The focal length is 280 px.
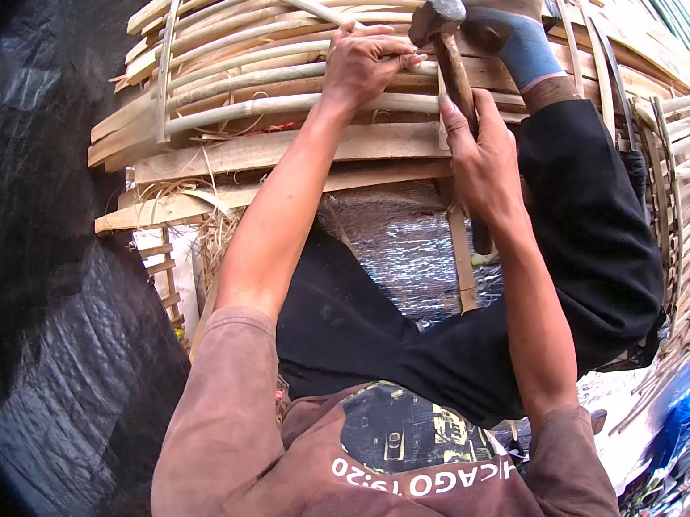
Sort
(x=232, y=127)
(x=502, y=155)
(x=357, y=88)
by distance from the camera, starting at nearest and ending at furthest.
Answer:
(x=502, y=155) < (x=357, y=88) < (x=232, y=127)

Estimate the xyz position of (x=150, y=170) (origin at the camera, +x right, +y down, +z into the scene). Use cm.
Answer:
(-38.8, -16.7, 42.0)

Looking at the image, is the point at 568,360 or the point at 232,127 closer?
the point at 568,360

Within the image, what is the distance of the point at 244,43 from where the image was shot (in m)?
0.31

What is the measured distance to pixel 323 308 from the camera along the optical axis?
437 millimetres

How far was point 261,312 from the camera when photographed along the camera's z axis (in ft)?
0.76

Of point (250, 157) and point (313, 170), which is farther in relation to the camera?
point (250, 157)

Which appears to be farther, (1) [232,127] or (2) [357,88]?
(1) [232,127]

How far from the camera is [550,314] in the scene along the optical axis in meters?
0.21

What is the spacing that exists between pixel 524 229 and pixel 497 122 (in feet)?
0.32

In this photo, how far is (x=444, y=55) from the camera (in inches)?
7.28

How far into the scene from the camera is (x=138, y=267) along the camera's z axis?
1.891ft

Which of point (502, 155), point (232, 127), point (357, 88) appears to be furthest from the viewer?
point (232, 127)

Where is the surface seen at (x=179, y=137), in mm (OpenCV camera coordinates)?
(-300, -211, 389)

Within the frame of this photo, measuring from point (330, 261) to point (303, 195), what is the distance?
0.792 feet

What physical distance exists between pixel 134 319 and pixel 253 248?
47.8 centimetres

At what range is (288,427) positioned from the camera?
1.241 feet

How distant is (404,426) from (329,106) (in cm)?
37.7

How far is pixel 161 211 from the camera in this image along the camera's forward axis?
43.1cm

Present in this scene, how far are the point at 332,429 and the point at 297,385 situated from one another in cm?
13.1

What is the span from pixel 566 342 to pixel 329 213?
409 mm

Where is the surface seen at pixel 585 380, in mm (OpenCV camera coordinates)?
(570, 305, 417)

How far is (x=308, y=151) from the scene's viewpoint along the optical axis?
260 millimetres
